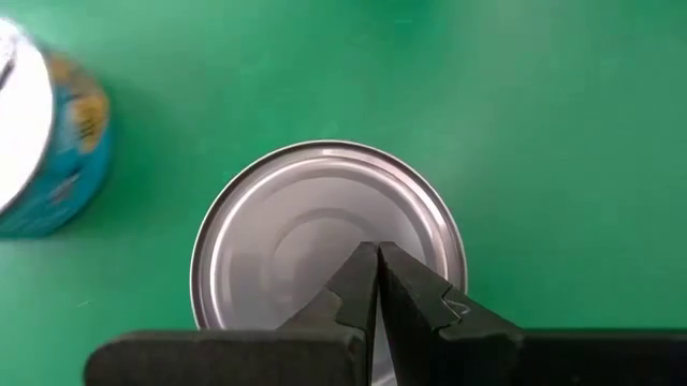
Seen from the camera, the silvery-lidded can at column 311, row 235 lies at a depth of 5.2 in.
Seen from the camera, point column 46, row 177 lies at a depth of 4.6 in.
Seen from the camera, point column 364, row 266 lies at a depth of 3.3 in.
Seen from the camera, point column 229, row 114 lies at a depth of 5.5 in.
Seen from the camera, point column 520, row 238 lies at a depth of 5.2 in.
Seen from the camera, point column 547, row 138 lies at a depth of 5.3 in.
